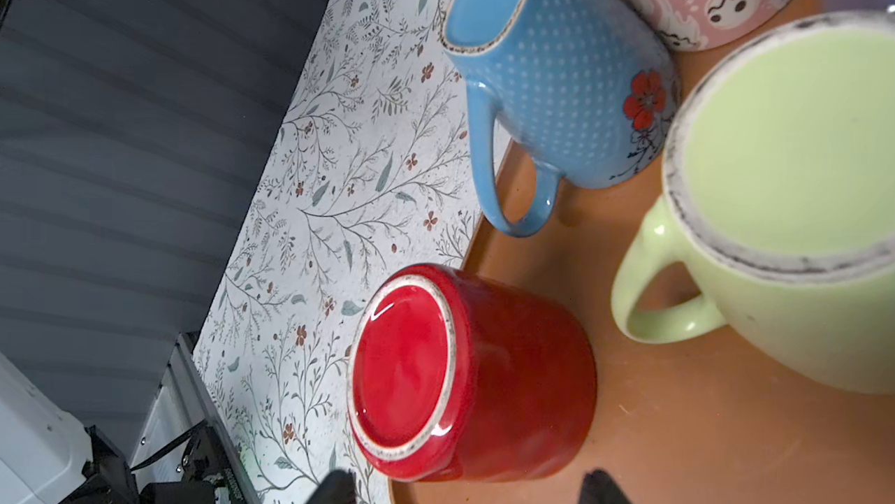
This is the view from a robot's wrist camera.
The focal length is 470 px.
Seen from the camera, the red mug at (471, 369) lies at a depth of 17.2 cm.
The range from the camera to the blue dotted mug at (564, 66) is 18.9 cm.
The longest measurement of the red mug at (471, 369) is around 11.4 cm.
